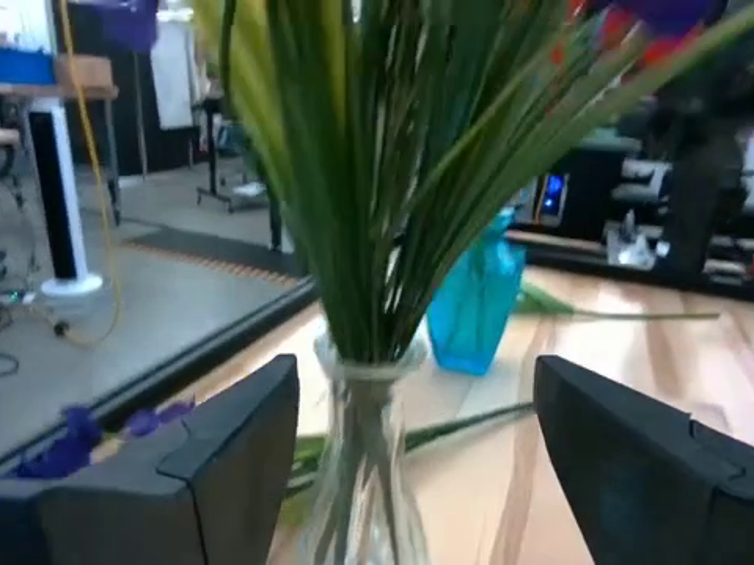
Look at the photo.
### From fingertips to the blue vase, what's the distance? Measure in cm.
27.3

